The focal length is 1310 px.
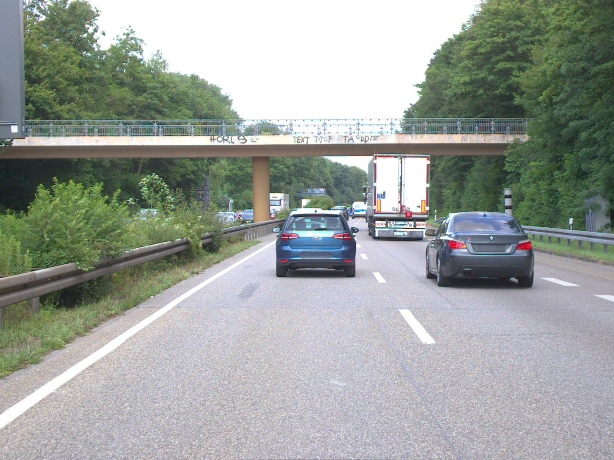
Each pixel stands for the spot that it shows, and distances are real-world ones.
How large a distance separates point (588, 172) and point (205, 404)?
48.2 meters

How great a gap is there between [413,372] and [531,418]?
2805 mm

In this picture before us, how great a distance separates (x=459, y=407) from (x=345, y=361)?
121 inches

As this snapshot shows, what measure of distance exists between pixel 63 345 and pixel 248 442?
577 centimetres

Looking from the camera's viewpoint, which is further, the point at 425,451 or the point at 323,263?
the point at 323,263

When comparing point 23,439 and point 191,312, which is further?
point 191,312

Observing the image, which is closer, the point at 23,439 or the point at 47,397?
the point at 23,439

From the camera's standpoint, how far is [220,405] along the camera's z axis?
1017 cm

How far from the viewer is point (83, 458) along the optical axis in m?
7.92

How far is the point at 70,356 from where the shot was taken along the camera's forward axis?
13316 millimetres

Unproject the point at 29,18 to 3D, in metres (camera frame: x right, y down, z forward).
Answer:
(-3.51, -2.67, 16.67)

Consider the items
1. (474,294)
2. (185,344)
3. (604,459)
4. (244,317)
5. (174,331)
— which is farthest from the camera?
(474,294)

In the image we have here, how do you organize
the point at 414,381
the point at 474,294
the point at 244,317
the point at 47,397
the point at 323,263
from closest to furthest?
the point at 47,397, the point at 414,381, the point at 244,317, the point at 474,294, the point at 323,263

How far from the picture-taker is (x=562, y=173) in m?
63.6

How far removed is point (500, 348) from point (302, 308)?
5.66m

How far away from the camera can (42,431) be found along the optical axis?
8.88 meters

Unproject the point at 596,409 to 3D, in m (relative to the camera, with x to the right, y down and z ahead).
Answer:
(2.23, 1.37, 10.10)

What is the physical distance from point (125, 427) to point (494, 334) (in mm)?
7956

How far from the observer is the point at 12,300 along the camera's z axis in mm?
13628

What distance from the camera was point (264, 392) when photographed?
10.8 meters

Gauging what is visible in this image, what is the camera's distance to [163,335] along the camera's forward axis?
1557cm

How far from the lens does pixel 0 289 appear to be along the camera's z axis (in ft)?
42.9

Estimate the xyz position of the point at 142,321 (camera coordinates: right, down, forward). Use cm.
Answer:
(-217, 121, 1742)
